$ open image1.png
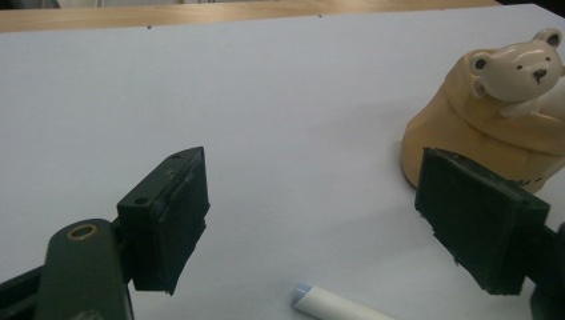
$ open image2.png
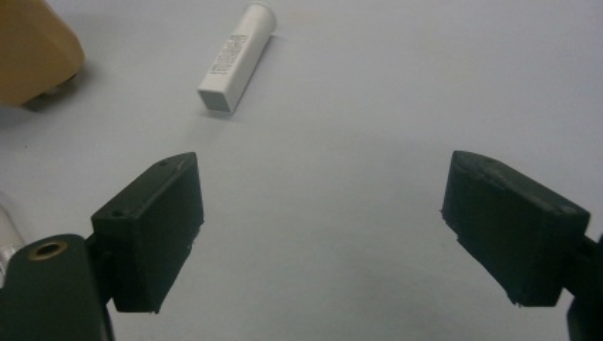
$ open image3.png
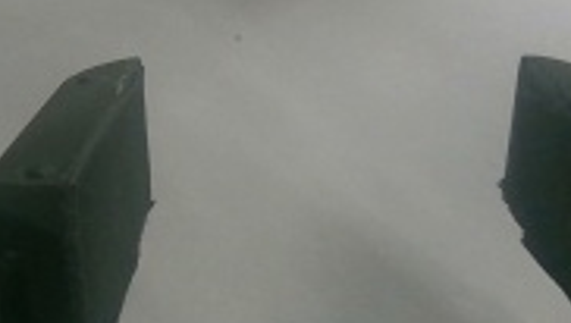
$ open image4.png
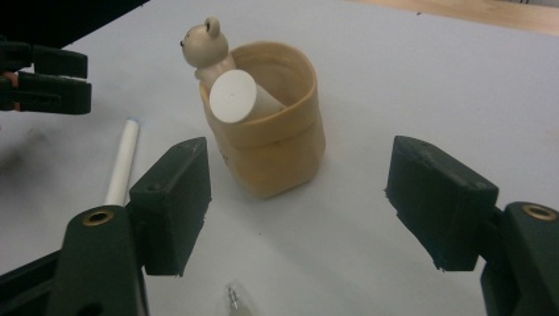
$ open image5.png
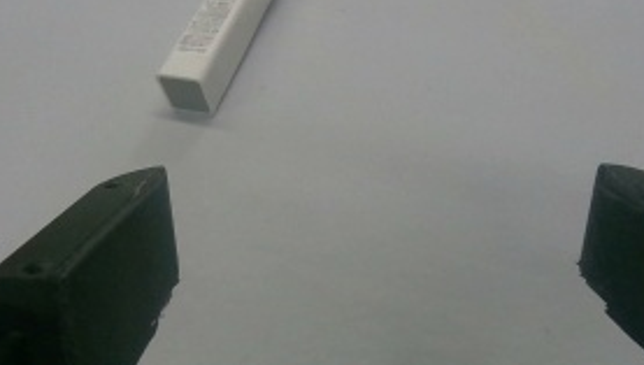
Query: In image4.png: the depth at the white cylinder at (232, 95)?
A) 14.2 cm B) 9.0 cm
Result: A)
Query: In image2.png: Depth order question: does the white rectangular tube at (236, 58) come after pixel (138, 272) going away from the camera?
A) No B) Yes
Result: B)
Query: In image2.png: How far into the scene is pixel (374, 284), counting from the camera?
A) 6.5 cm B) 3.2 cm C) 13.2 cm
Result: C)
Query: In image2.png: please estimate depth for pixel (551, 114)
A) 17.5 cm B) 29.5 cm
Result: A)
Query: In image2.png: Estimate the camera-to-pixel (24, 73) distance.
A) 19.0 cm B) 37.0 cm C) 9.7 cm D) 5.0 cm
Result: A)
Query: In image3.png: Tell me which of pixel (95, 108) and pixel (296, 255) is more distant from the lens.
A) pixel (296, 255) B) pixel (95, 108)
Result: A)
